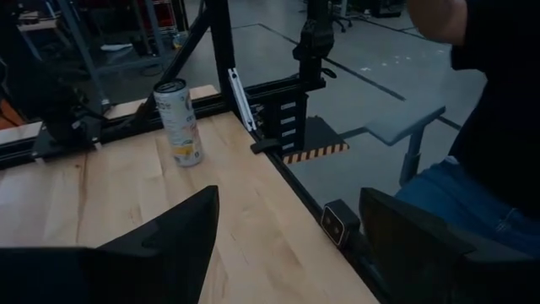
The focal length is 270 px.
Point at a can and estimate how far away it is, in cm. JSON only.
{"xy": [171, 91], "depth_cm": 43.8}
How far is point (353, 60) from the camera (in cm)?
323.8
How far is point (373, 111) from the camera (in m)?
2.284
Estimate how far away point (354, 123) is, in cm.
213.9
